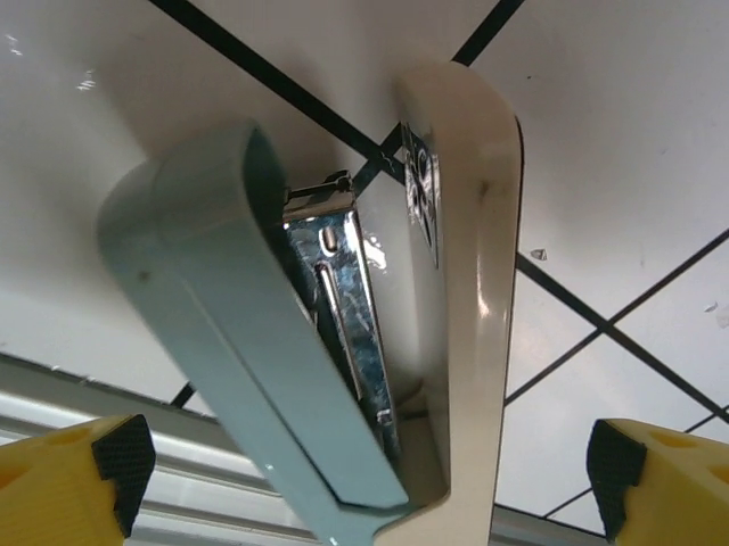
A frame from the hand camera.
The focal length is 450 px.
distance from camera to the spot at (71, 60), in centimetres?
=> About 7.9 cm
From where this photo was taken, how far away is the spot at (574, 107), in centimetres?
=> About 9.9 cm
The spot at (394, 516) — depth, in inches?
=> About 5.0 in
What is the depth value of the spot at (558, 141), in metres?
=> About 0.103 m
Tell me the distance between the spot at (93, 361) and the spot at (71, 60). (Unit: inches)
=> About 3.1 in
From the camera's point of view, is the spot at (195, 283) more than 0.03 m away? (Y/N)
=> Y
